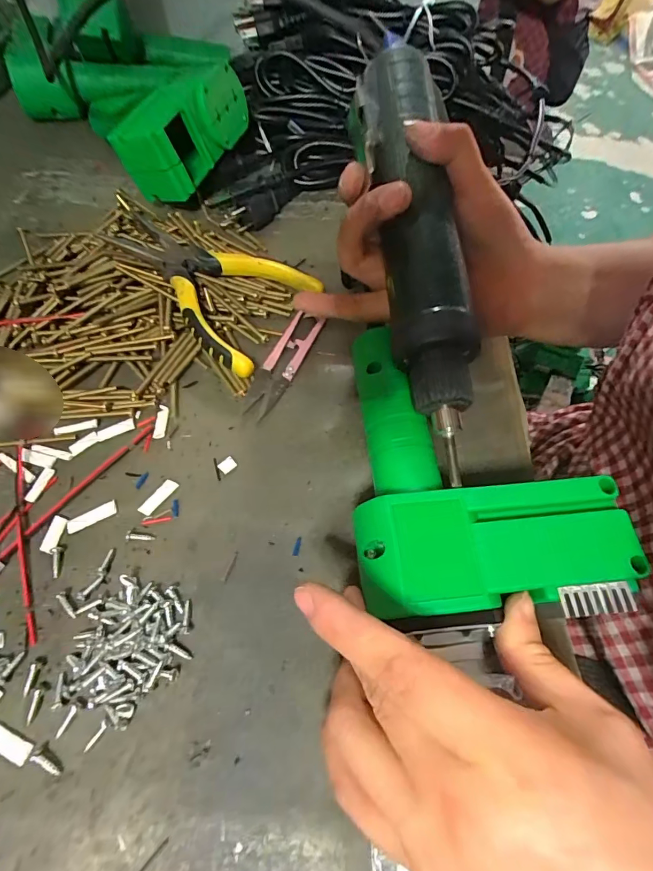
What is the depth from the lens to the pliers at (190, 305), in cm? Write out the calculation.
Opposite edges: (97, 235), (254, 367)
Physical size parallel to the image plane ≈ 14.3 cm
Size in the image = √((254 − 97)² + (367 − 235)²) = 205 px
Focal length ≈ 420 px
Distance from the camera = focal length × physical size ÷ size in the image = 420 × 14.3 ÷ 205 = 29.3 cm
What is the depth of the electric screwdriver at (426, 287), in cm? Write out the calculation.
Opposite edges: (393, 36), (457, 485)
Physical size parallel to the image plane ≈ 23.8 cm
Size in the image = √((457 − 393)² + (485 − 36)²) = 454 px
Distance from the camera = focal length × physical size ÷ size in the image = 420 × 23.8 ÷ 454 = 22.0 cm
